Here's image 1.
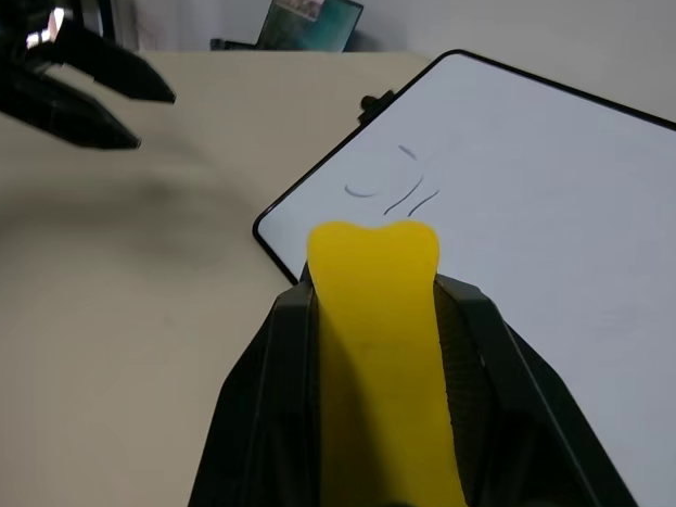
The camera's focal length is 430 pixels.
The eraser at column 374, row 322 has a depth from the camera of nine centimetres.
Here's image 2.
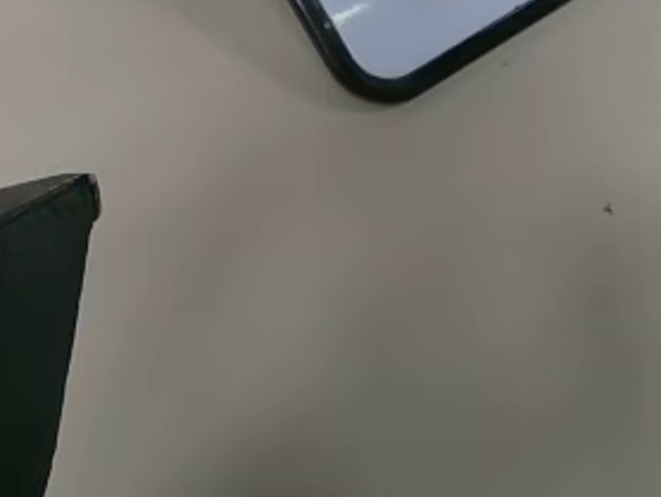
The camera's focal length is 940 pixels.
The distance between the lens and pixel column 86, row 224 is ten centimetres.
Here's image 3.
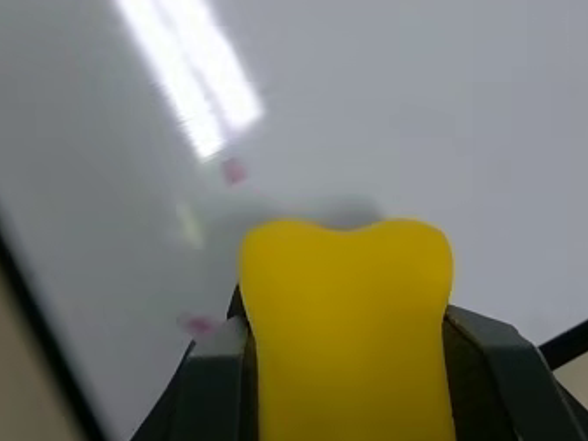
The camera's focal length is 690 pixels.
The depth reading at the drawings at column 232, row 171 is eleven centimetres.
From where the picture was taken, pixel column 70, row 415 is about eleven centimetres away.
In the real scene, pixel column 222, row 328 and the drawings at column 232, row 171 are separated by three centimetres, point to point.
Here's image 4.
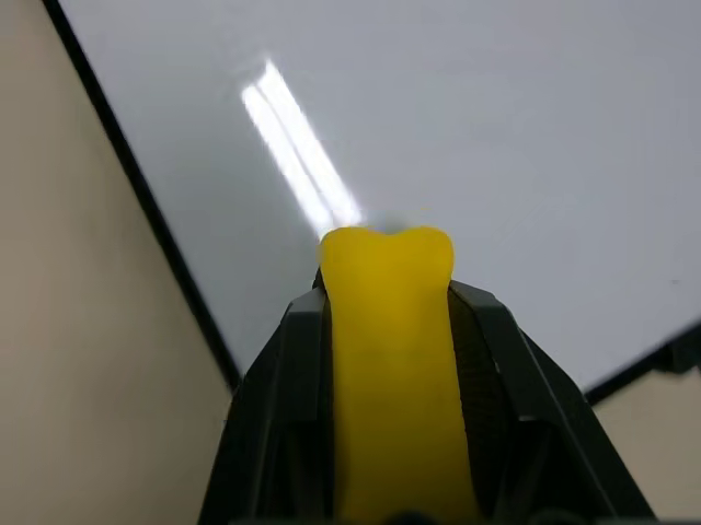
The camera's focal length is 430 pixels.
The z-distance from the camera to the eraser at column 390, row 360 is eight centimetres.
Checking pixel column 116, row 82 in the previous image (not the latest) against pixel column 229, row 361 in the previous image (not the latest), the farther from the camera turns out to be pixel column 116, row 82 in the previous image (not the latest).
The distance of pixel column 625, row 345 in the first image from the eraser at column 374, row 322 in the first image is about fifteen centimetres.
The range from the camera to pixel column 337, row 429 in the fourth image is eight centimetres.
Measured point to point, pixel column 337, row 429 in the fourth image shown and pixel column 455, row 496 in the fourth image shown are two centimetres apart.
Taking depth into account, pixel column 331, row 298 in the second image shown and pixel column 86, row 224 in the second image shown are seven centimetres apart.
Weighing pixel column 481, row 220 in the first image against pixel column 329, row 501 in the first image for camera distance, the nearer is pixel column 329, row 501 in the first image.
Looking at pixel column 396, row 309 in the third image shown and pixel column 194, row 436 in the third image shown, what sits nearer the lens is pixel column 194, row 436 in the third image shown.
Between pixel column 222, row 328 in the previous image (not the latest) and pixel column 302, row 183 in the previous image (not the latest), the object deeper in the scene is pixel column 302, row 183 in the previous image (not the latest).
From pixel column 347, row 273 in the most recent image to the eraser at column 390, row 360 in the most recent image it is two centimetres.
